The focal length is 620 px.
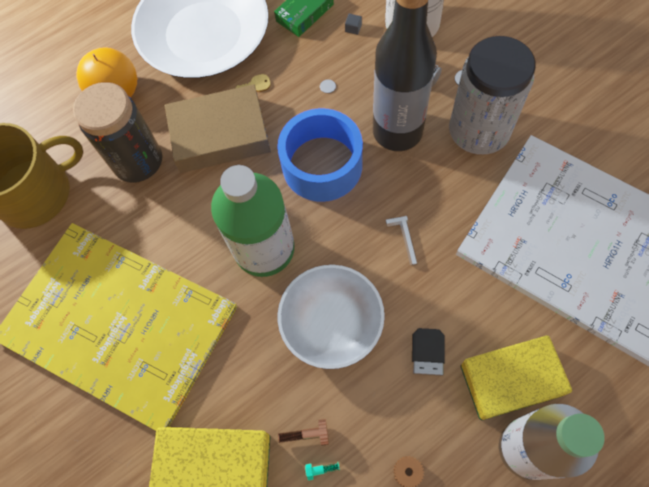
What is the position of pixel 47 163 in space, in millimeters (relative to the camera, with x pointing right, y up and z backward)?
(-302, 87, -675)

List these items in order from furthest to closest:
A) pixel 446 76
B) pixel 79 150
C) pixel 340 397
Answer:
1. pixel 446 76
2. pixel 79 150
3. pixel 340 397

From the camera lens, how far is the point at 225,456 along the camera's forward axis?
57.4 centimetres

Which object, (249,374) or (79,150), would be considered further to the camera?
(79,150)

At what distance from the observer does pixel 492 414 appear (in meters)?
0.58

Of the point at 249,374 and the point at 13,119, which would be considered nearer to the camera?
the point at 249,374

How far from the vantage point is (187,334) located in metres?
0.64

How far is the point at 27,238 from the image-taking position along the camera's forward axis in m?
0.70

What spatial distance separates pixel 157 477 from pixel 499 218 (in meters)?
0.43

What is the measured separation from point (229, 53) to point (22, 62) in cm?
27.1

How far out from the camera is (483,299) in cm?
65.0

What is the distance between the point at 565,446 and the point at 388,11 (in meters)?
0.53

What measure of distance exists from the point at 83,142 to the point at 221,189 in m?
0.27

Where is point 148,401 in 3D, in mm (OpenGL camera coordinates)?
(-176, -158, -618)

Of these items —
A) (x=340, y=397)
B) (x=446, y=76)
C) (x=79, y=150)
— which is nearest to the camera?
(x=340, y=397)

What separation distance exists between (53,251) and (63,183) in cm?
8.2

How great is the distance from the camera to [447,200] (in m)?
0.69

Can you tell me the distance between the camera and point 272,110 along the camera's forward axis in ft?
2.46

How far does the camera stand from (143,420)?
61.1cm

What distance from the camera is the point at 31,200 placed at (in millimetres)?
666

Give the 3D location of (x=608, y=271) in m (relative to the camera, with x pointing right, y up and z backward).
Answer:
(0.294, -0.029, -0.640)

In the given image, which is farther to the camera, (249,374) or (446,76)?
(446,76)

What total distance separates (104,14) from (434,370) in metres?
0.62
